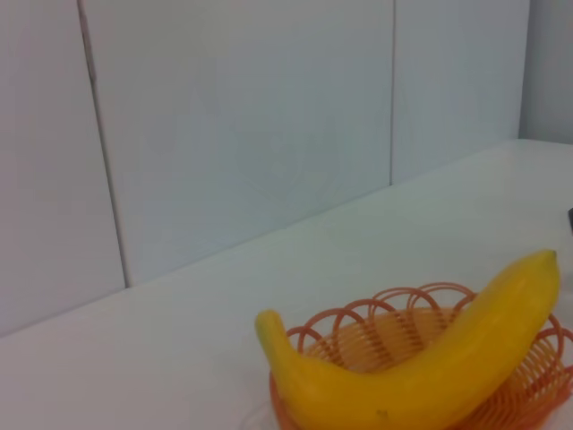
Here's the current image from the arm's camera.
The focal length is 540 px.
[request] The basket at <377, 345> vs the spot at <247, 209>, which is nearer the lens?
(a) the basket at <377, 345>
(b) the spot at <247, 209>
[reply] (a) the basket at <377, 345>
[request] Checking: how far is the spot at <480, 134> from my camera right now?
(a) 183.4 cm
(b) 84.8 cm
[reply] (b) 84.8 cm
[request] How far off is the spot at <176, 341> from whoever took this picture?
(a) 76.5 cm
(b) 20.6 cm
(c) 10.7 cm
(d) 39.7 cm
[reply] (d) 39.7 cm
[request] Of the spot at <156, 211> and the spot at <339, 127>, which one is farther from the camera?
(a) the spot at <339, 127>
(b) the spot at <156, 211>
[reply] (a) the spot at <339, 127>
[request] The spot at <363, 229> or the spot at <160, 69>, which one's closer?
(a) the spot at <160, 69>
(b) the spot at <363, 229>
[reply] (a) the spot at <160, 69>
